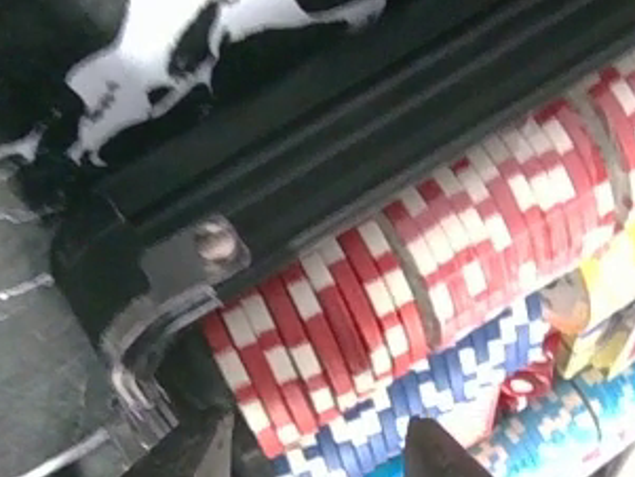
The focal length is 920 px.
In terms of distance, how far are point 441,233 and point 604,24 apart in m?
0.04

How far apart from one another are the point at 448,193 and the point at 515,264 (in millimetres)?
18

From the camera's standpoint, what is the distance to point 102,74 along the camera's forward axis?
0.14 m

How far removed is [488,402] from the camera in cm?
27.7

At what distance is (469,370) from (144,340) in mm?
83

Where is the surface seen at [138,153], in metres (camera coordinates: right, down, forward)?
(-0.029, -0.014, 0.152)

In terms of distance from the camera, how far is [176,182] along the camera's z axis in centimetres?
13.7

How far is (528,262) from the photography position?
6.06 inches

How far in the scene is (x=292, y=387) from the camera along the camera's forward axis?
14.3 cm

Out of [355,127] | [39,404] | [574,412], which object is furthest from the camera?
[574,412]

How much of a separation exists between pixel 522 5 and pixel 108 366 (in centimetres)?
8.6

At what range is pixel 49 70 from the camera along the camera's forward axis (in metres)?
0.13

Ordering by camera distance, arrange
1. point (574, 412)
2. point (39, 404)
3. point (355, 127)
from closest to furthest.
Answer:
point (355, 127)
point (39, 404)
point (574, 412)

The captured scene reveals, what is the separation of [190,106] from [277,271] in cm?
3.5

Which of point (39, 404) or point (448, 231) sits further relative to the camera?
point (39, 404)

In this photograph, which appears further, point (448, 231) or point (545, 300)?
point (545, 300)

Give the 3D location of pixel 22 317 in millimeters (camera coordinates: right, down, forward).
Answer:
(-54, 15, 165)

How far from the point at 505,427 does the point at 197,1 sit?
0.22 meters

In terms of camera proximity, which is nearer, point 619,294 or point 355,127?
point 355,127

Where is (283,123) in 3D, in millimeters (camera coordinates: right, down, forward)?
(-5, -17, 141)

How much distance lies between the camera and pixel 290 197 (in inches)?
5.32

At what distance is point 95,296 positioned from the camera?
0.13m

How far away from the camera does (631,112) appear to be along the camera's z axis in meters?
0.15
